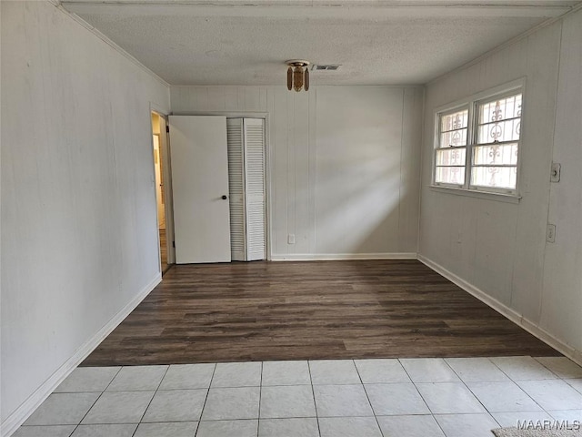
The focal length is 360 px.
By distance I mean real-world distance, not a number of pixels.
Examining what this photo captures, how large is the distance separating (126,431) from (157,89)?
11.8 ft

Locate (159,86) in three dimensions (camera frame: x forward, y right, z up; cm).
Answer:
(431, -155, 156)

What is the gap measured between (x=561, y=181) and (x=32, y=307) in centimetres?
340

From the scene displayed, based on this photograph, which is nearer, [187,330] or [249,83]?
[187,330]

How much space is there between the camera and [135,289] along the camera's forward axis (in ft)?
11.5

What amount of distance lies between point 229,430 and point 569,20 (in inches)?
128

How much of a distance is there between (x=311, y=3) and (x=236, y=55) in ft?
4.09

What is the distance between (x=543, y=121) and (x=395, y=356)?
6.66 ft

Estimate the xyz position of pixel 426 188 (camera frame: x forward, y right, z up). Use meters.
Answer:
(4.80, 1.79, 0.40)

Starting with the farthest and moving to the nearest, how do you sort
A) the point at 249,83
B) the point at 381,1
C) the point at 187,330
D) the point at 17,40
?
the point at 249,83 > the point at 187,330 > the point at 381,1 > the point at 17,40

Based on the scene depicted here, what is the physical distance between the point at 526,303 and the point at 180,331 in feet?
9.06

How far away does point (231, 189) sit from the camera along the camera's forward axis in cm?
488

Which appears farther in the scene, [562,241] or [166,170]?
[166,170]

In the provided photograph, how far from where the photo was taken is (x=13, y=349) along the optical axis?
1.83 metres

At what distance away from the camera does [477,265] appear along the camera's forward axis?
362 cm

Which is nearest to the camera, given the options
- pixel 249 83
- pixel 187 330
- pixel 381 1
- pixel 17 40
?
pixel 17 40

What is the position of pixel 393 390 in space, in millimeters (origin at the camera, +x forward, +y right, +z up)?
(2131, 597, -1001)

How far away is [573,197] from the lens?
95.3 inches

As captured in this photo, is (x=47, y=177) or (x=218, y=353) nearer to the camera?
(x=47, y=177)

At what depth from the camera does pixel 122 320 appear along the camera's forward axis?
3.13 m

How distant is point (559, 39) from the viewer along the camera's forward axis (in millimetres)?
2531

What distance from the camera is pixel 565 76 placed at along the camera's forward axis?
249 cm

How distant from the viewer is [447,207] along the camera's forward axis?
421 centimetres
